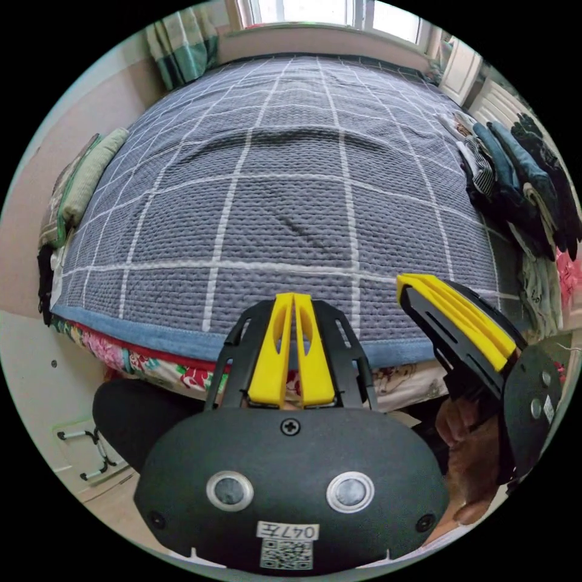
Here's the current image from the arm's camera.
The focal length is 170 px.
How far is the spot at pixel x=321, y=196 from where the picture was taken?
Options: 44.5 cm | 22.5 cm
22.5 cm
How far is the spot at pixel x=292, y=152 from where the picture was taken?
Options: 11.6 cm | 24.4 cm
24.4 cm
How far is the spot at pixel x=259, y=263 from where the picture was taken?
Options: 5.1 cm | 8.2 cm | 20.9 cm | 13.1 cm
20.9 cm
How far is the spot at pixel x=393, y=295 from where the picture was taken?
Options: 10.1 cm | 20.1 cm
20.1 cm
